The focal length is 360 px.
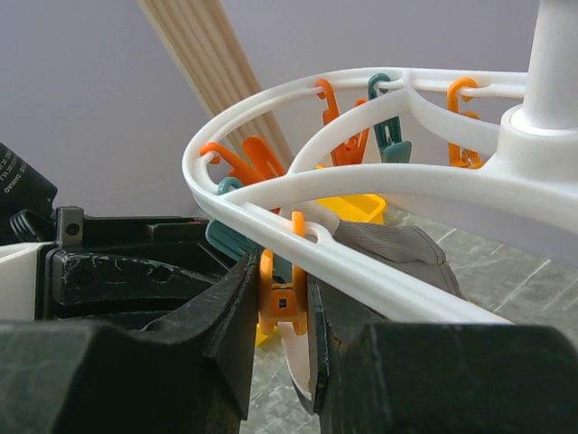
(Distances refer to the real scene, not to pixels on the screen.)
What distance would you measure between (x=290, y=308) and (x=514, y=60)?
40.8cm

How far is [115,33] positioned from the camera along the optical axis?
0.745 m

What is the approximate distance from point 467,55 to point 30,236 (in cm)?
46.0

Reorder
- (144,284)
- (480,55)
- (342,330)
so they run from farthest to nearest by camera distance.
1. (480,55)
2. (144,284)
3. (342,330)

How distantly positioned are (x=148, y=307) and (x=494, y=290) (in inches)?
21.30

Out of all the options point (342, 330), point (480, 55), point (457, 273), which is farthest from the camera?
point (457, 273)

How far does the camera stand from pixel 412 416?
2.9 cm

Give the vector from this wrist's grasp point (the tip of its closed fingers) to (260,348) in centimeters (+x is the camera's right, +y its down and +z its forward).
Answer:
(-5.8, 22.1, 48.8)

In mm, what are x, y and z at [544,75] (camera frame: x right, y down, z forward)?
(60, -34, 84)

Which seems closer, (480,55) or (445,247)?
(480,55)

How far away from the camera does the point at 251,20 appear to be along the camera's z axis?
0.607 meters

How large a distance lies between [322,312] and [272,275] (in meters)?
0.045

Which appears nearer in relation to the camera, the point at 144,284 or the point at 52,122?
the point at 144,284

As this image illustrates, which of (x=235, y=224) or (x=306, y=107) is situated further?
(x=306, y=107)

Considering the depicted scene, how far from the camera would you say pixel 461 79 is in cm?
15.6

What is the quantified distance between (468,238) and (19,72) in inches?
34.52

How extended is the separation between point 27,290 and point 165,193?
799mm

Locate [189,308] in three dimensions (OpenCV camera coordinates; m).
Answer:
(-0.026, 0.023, 0.087)

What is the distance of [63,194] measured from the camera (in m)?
0.763

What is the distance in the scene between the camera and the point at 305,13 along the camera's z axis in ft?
1.710

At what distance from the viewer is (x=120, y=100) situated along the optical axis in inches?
31.04

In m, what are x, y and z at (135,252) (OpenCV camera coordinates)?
(-0.083, 0.019, 0.183)

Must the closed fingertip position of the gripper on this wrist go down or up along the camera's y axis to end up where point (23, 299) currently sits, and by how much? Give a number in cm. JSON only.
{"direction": "down", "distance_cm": 2.0}

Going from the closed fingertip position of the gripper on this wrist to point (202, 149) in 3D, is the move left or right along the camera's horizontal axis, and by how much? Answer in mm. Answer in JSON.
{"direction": "left", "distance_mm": 39}

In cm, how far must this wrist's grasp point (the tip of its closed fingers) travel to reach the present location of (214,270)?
7.5

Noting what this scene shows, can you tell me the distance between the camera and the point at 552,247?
534 mm

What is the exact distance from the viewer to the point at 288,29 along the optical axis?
566 millimetres
